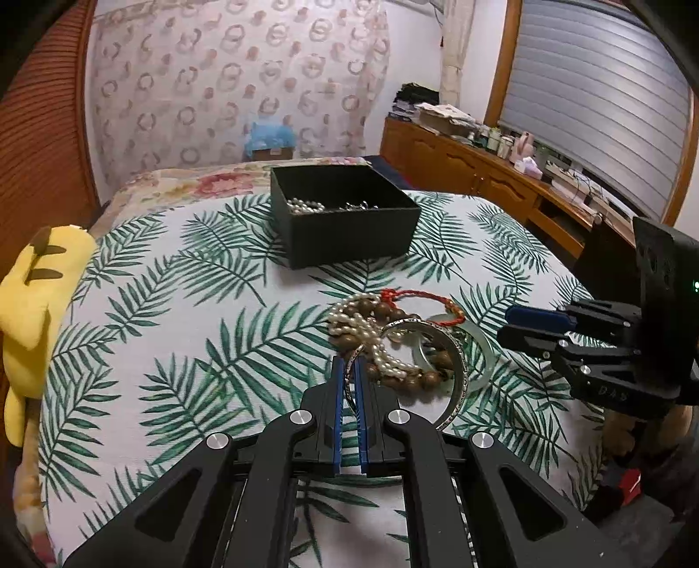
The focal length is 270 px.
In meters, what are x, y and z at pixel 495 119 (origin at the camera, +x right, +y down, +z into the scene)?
(1.090, -1.330, 1.467)

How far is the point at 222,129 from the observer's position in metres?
1.529

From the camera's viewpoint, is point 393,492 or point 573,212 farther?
point 573,212

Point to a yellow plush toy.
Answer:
(39, 297)

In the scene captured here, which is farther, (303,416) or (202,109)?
(202,109)

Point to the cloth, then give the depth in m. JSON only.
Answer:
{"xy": [175, 328], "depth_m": 0.176}

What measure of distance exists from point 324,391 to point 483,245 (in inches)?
12.79

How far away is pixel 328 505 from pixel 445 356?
120 mm

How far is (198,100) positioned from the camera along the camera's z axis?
127.7cm

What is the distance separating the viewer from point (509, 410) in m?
0.165

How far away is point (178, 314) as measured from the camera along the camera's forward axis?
185mm

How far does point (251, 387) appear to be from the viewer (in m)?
0.157

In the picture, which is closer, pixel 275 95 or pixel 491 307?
pixel 491 307

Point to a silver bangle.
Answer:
[458,376]

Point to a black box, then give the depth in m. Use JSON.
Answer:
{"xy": [345, 219], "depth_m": 0.219}

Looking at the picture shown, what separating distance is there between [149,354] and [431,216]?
37.4 cm

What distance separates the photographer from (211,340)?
0.175 m

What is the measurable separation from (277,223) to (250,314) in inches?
4.82

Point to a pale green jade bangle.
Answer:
[483,358]

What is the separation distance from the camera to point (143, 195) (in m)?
0.825

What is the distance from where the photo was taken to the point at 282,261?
24.7 cm

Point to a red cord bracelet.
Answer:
[420, 302]

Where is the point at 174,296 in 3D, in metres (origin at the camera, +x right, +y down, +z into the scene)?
(-0.151, -0.001, 0.197)
